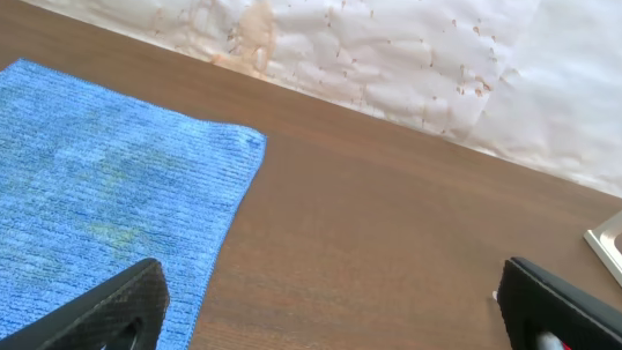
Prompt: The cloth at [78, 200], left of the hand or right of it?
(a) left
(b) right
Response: a

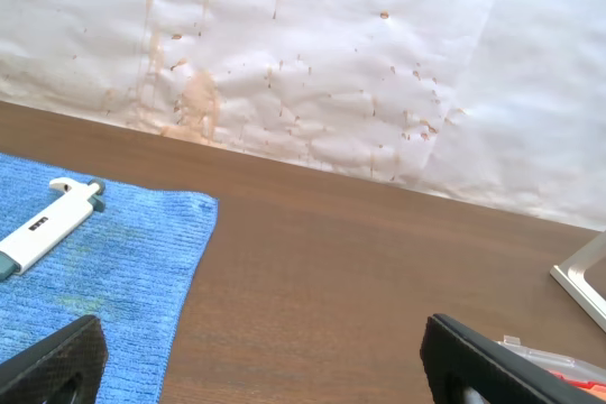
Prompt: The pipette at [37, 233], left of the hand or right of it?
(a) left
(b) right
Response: a

